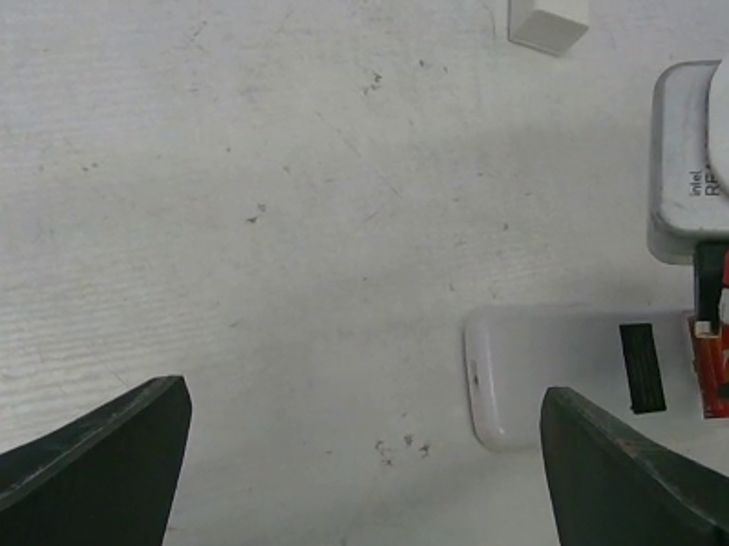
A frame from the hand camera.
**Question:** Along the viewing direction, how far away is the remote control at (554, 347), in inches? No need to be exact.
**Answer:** I'd say 11 in.

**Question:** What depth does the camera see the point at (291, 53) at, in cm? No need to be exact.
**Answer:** That's 30 cm.

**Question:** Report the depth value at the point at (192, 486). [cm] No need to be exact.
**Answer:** 24 cm or so.

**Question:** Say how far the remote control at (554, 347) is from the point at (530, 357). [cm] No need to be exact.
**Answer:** Close to 1 cm.

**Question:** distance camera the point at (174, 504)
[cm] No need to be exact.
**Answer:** That's 24 cm.

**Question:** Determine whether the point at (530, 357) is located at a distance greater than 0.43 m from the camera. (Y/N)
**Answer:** N

